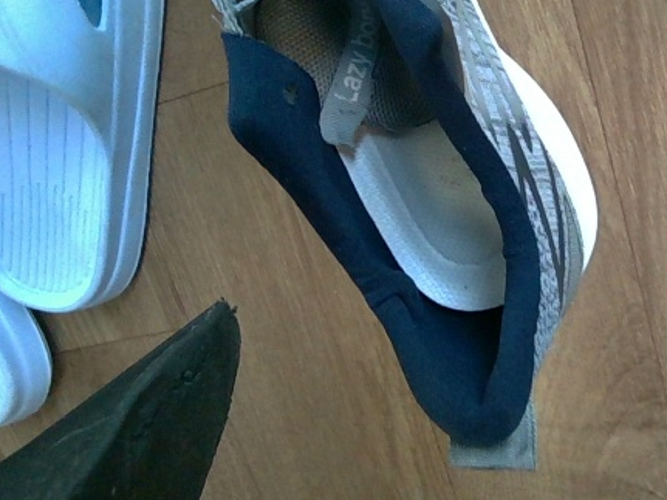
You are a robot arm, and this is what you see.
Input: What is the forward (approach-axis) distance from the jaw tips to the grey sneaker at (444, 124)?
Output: ~2.3 in
